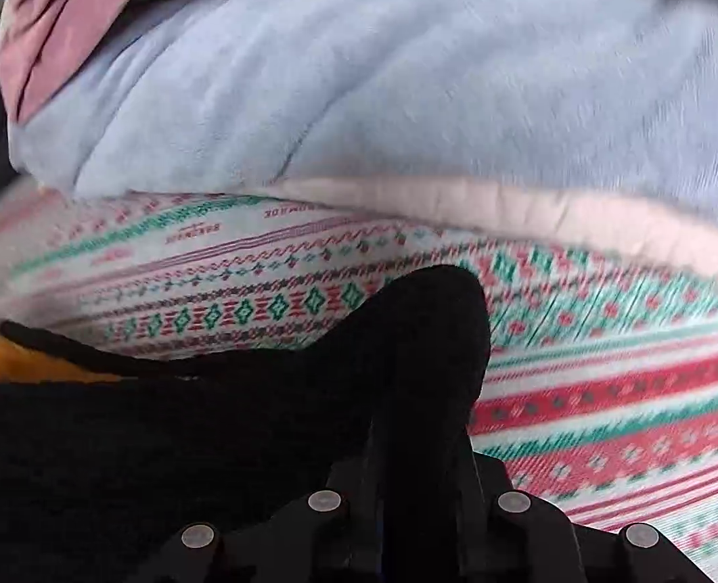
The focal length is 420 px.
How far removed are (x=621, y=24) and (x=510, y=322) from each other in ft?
0.43

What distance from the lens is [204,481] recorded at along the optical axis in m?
0.14

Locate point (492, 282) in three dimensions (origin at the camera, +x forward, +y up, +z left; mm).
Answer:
(165, 4, -55)

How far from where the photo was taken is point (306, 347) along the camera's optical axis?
164 millimetres

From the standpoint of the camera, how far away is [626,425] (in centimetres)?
12.6

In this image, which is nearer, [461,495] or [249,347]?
[461,495]

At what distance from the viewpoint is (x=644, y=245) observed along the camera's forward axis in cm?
14.5

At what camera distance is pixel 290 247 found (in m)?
0.19

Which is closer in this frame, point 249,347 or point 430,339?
point 430,339

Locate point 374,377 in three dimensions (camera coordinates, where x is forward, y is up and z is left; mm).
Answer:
(144, -30, -5)

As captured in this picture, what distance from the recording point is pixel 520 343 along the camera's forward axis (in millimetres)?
150

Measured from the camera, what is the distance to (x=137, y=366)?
18.8 centimetres

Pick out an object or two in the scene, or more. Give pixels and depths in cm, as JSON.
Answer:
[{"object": "black fleece garment", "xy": [115, 448], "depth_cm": 15.0}]

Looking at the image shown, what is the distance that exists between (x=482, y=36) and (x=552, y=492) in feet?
0.56

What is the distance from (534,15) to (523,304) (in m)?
0.12

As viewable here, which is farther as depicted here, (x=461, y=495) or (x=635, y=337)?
(x=635, y=337)

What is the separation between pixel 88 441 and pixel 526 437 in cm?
18.6

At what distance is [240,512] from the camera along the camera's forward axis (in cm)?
13.7
